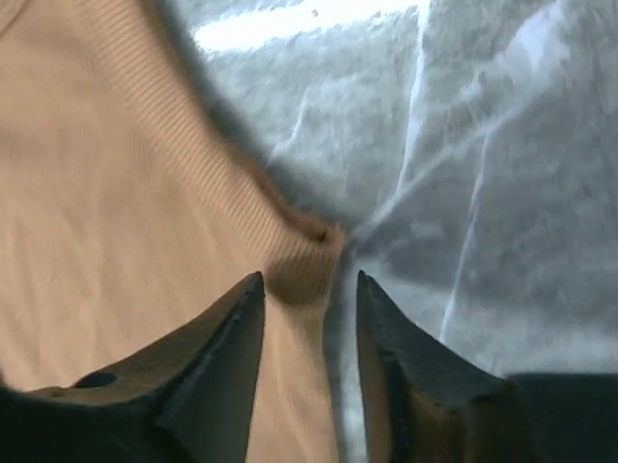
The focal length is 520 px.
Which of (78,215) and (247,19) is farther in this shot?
(78,215)

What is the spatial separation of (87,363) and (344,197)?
0.161m

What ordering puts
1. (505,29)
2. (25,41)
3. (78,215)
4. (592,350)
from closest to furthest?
(505,29)
(592,350)
(25,41)
(78,215)

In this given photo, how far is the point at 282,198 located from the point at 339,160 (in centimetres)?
2.3

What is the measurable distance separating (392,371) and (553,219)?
0.075 meters

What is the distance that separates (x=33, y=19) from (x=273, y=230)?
0.350 feet

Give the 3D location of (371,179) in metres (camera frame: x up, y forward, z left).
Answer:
(0.015, 0.146, -0.018)

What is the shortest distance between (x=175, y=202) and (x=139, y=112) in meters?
0.033

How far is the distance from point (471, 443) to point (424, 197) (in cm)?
10.6

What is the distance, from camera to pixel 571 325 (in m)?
0.140

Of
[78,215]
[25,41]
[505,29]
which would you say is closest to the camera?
[505,29]

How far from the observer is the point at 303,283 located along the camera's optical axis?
0.161 metres

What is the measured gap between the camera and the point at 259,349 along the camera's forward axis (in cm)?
13.7

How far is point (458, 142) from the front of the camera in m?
0.132

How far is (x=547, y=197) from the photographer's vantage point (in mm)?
129

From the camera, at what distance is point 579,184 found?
124 millimetres

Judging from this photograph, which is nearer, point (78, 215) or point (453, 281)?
point (453, 281)

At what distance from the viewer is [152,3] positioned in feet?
0.491

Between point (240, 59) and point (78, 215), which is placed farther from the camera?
point (78, 215)

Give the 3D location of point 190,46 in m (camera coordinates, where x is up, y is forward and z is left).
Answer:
(0.055, 0.152, 0.035)

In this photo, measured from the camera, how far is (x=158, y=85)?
15.3cm

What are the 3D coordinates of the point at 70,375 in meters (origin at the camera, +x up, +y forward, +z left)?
(-0.070, 0.253, 0.115)

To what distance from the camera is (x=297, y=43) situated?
138 mm
